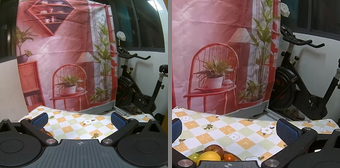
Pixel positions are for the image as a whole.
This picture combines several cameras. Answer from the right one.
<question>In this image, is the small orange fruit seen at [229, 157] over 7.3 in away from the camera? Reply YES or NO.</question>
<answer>YES</answer>
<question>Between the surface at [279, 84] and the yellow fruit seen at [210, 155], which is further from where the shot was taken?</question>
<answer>The surface at [279, 84] is the farther one.</answer>
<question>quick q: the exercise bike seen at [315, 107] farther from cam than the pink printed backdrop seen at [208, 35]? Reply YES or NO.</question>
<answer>YES</answer>
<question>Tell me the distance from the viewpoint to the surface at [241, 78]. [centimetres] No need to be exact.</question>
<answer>That's 125 cm.</answer>
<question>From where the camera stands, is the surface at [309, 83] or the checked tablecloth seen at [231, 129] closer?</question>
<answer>I'd say the checked tablecloth seen at [231, 129].</answer>
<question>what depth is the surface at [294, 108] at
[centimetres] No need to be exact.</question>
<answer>168 cm, roughly.</answer>
